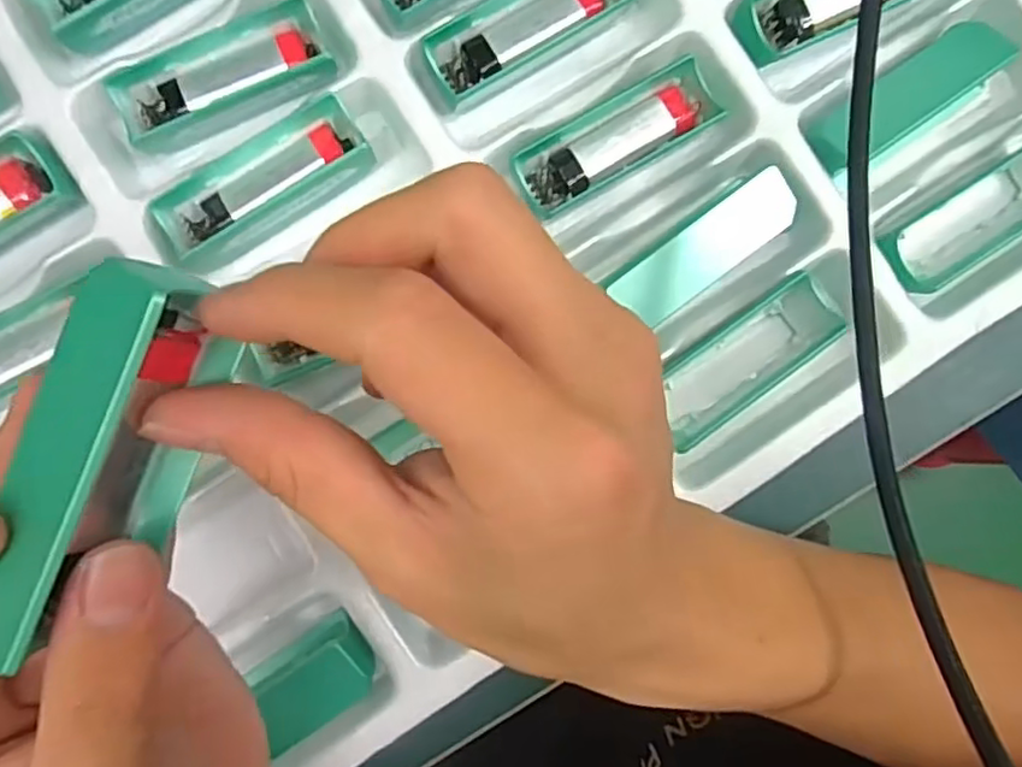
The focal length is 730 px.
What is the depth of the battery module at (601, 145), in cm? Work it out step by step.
Endpoints: (530, 194), (699, 101)
Real size ≈ 7.4 cm
Size in the image = sqrt((699 - 530)^2 + (194 - 101)^2) = 193 px
Distance = focal length * real size / size in the image = 730 * 7.4 / 193 = 28.0 cm
